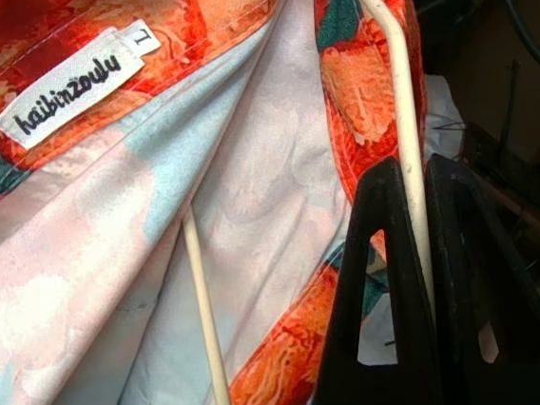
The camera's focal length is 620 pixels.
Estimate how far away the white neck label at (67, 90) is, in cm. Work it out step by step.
Actual size ~ 5.6 cm
Edge pixels: (6, 135), (151, 30)
Size in pixels = sqrt((151 - 6)**2 + (135 - 30)**2) = 179 px
Distance from the camera = focal length * actual size / size in pixels = 620 * 5.6 / 179 = 19.4 cm
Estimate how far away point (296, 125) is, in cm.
19.5
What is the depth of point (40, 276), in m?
0.197
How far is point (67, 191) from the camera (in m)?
0.192
